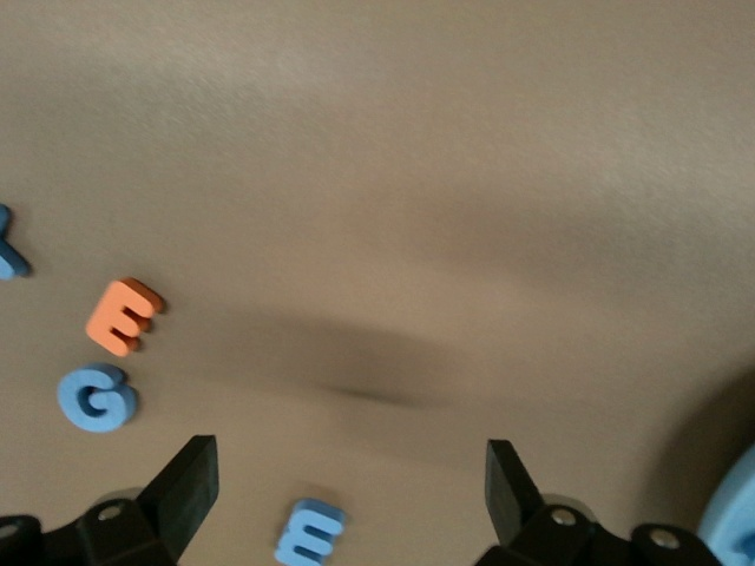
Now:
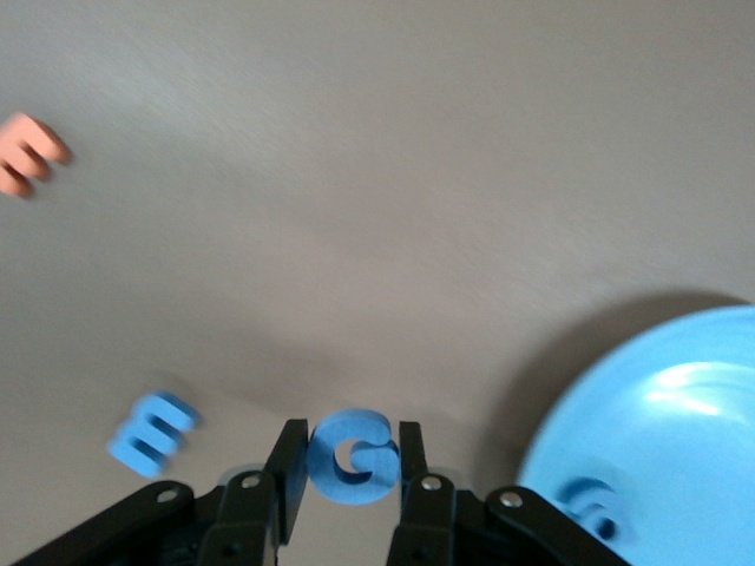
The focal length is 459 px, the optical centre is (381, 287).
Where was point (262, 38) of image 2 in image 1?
[324, 139]
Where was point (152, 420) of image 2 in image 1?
[308, 529]
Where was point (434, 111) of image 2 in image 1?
[536, 175]
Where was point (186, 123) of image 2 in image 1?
[267, 248]
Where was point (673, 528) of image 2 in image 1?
out of view
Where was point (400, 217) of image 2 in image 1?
[515, 299]
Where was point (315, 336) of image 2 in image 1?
[445, 430]
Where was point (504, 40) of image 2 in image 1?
[611, 69]
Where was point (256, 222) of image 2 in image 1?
[361, 333]
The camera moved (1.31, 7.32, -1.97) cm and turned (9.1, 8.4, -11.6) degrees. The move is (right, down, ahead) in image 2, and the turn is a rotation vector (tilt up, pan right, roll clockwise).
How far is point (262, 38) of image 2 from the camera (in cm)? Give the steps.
Match in image 1: (324, 139)
Lens distortion: small
Without the rotation = (324, 139) rotated by (-9.1, -8.4, 11.6) degrees = (282, 198)
Disparity in y = 198 - 38 = 160 px
Pixels from centre = 198 - 287 = -89 px
Depth = (focal length * move down - pixels from centre * move ahead) / disparity = (459 * 7.32 - (-89) * (-1.97)) / 160 = (3359.88 - 175.33) / 160 = 3184.55 / 160 = 19.9 cm
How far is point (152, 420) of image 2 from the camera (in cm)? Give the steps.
Match in image 1: (308, 529)
Lens distortion: small
Without the rotation = (308, 529) rotated by (-9.1, -8.4, 11.6) degrees = (162, 615)
Disparity in y = 615 - 420 = 195 px
Pixels from centre = 615 - 287 = 328 px
Depth = (focal length * move down - pixels from centre * move ahead) / disparity = (459 * 7.32 - 328 * (-1.97)) / 195 = (3359.88 - (-646.16)) / 195 = 4006.04 / 195 = 20.5 cm
